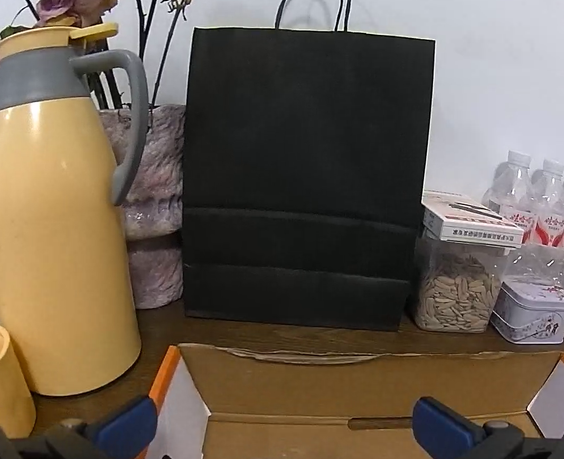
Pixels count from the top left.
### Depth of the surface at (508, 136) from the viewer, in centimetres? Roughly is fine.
48 cm.

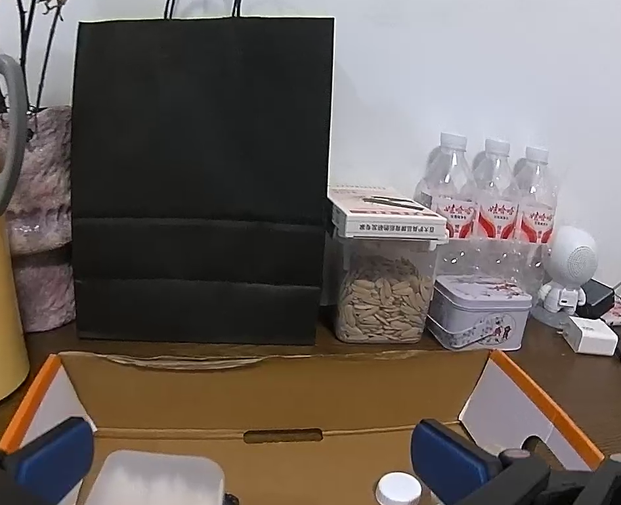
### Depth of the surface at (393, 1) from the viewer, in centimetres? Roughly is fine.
53 cm.

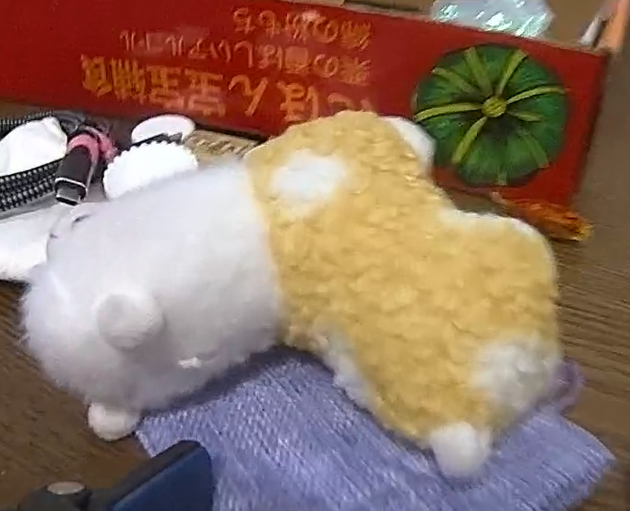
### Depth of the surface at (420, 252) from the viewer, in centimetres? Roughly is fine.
15 cm.

